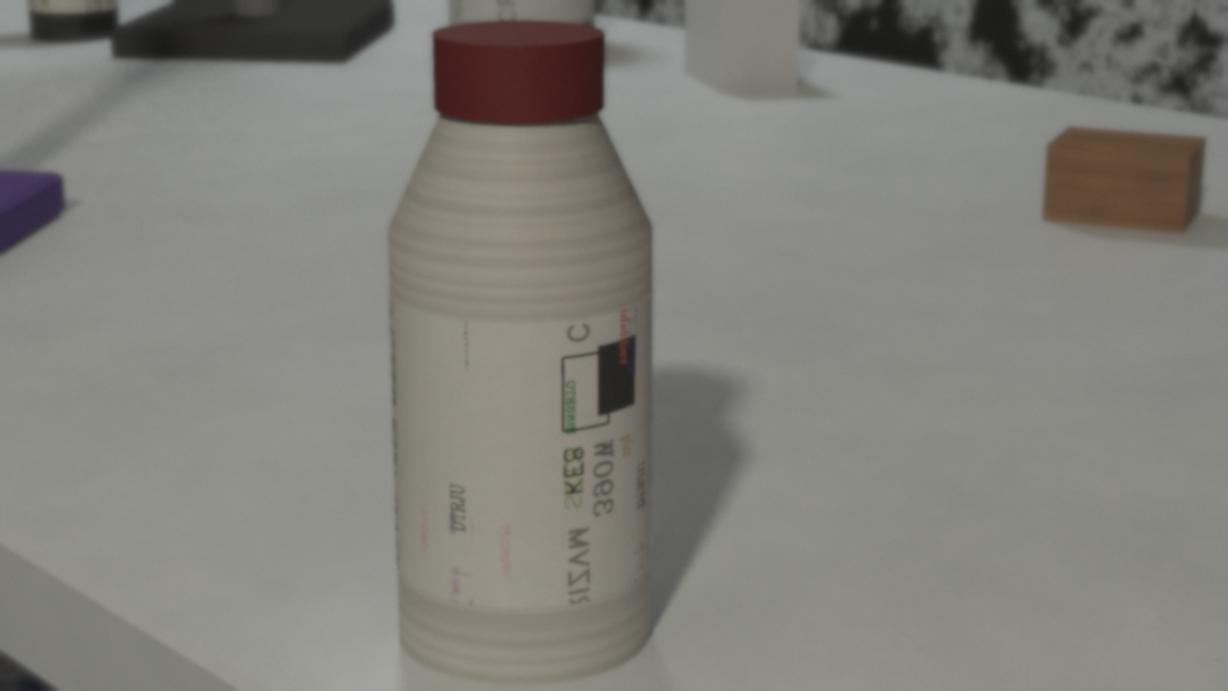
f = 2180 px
Of the bottle located at column 521, row 368 and the block located at column 1123, row 178, the one in front from the camera's view is the bottle.
The distance from the camera to pixel column 492, row 131 is 368 mm.
The camera sees pixel column 254, row 451 at a depth of 506 mm.
The estimated distance from pixel column 646, row 175 to the block located at column 1123, row 178 is 176 mm.
From the viewpoint of this photo, pixel column 512, row 660 is 386 mm away.
